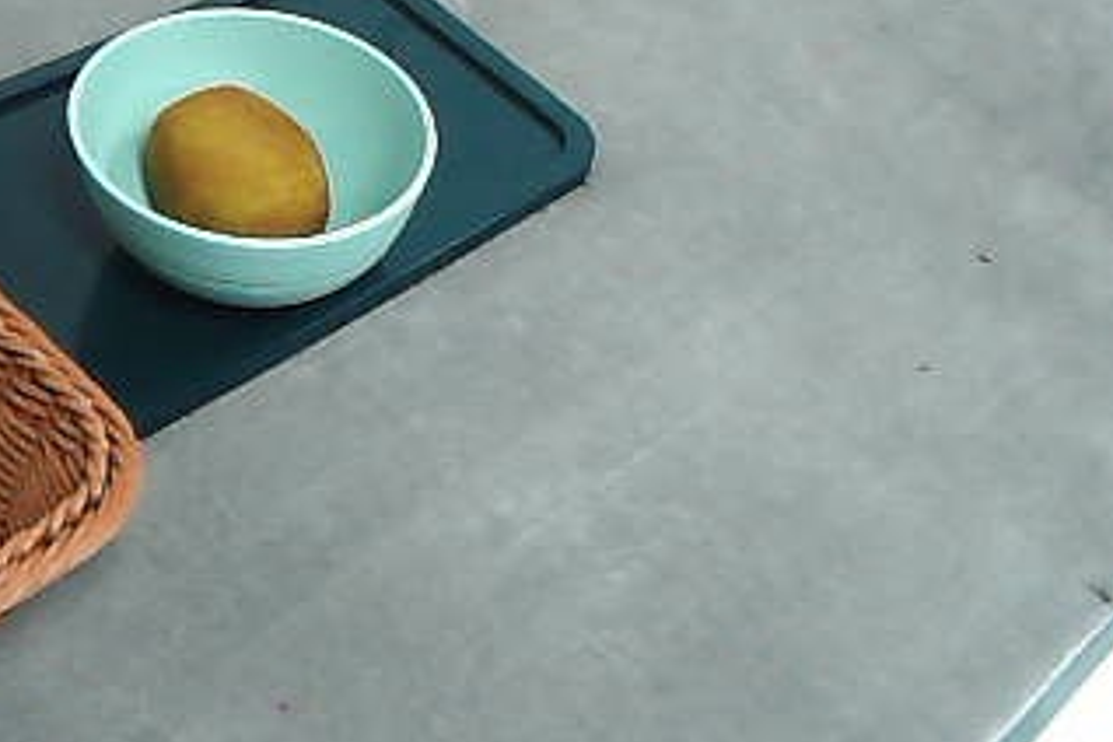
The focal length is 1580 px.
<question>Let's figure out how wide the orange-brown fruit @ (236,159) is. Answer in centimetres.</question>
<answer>6.0 cm</answer>
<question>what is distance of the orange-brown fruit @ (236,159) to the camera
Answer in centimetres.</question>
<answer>52.8 cm</answer>
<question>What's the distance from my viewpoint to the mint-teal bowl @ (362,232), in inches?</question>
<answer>20.5 in</answer>
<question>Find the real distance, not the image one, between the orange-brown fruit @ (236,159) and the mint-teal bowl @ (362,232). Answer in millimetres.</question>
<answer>50 mm</answer>
